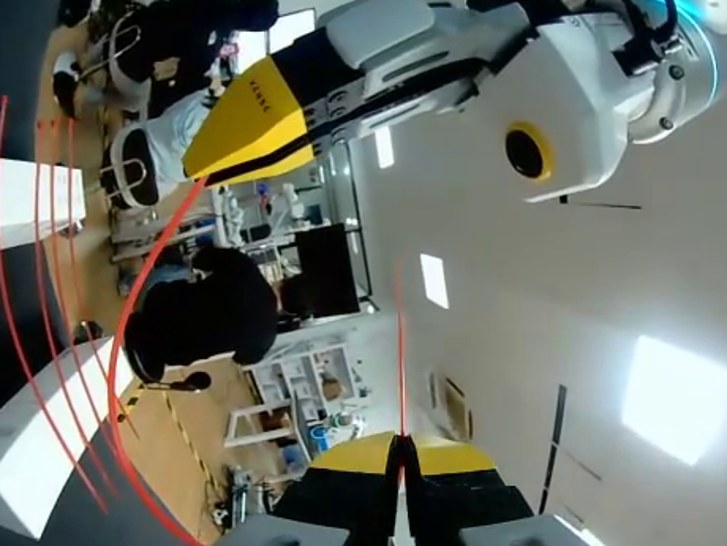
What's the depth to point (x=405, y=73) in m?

0.10

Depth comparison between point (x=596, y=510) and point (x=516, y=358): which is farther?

point (x=516, y=358)

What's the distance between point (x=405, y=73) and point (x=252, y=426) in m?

4.26

